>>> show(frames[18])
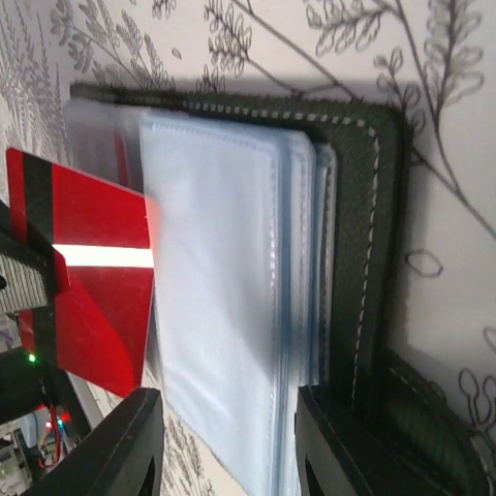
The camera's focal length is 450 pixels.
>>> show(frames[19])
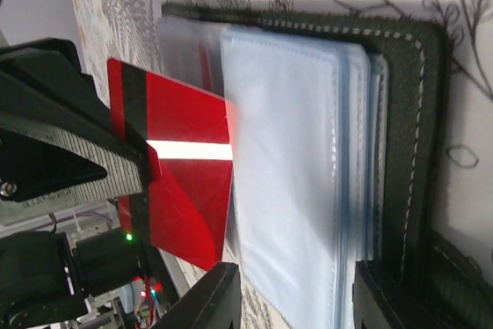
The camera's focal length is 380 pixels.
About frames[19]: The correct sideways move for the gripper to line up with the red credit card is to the left.
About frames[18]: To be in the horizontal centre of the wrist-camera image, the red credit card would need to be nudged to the right.
